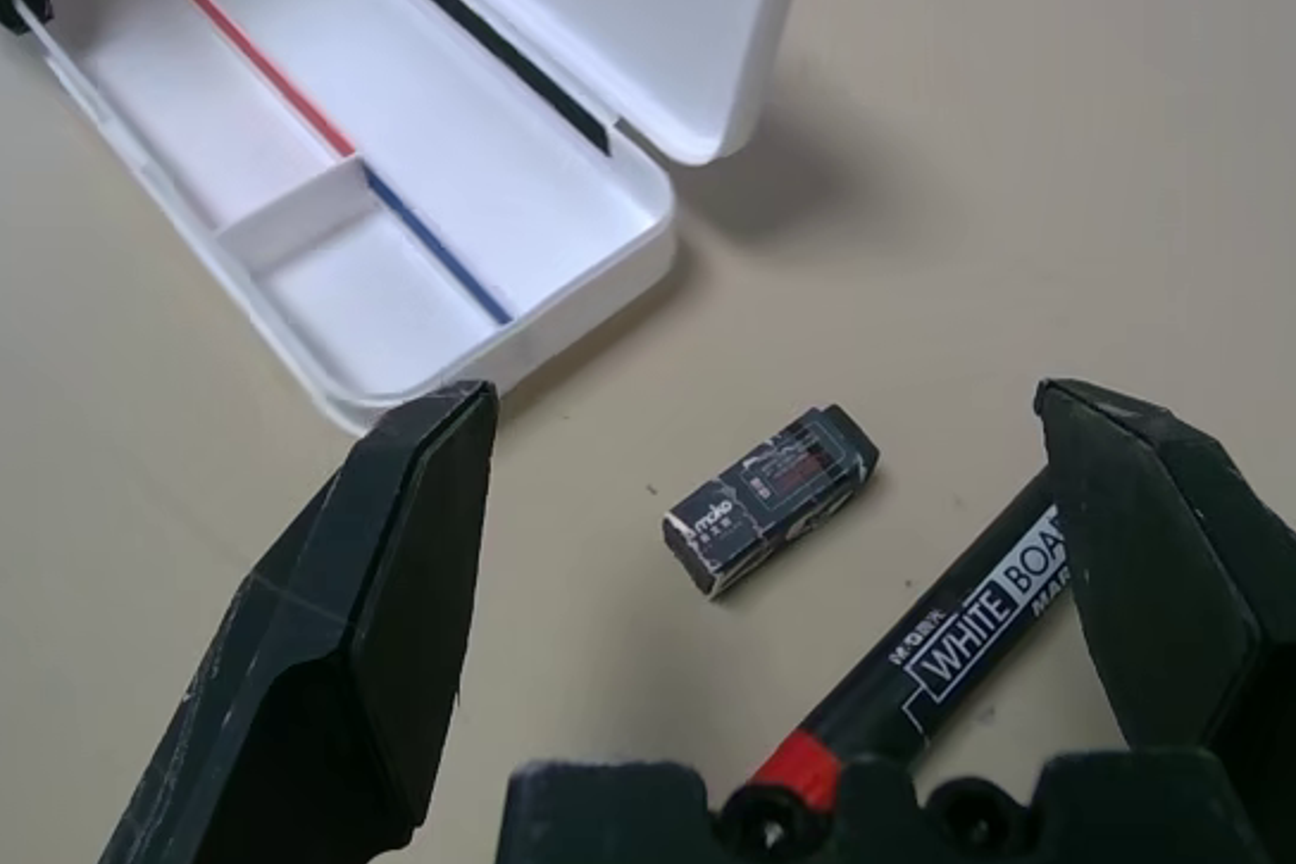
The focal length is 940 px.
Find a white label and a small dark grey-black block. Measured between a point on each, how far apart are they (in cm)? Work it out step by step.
White label: at (956, 646), depth ~ 16.2 cm
Small dark grey-black block: at (768, 496), depth ~ 17.6 cm
Gap across the image ~ 4.0 cm
Depth gap = 17.6 - 16.2 = 1.4 cm
Distance = sqrt(gap across the image**2 + depth gap**2) = sqrt(4.0**2 + 1.4**2) = 4.2 cm
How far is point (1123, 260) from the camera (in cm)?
21.6
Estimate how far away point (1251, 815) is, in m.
0.082
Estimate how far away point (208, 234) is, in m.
0.206
